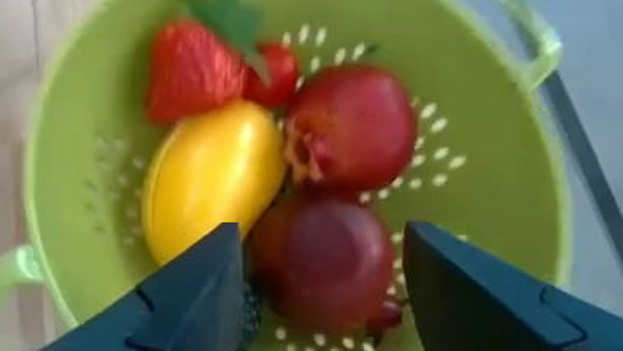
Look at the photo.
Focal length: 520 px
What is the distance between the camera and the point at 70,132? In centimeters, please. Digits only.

13.6

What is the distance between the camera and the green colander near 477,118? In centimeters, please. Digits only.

18.2

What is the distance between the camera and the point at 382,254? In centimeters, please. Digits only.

16.0

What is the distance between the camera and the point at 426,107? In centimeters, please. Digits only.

19.5

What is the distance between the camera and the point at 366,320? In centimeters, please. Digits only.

15.9

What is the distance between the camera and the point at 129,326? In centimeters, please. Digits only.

6.4

